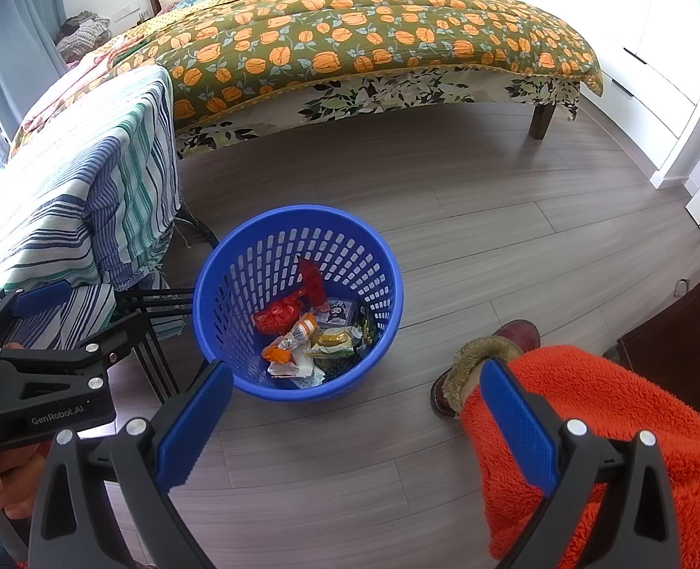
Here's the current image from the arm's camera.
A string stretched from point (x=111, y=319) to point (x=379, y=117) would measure 96cm.
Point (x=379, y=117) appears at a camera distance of 90cm.
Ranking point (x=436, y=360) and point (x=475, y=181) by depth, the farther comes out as point (x=475, y=181).
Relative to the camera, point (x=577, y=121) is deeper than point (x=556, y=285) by 38cm.
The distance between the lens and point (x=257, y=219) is 38cm.
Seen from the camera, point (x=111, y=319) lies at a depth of 30cm.
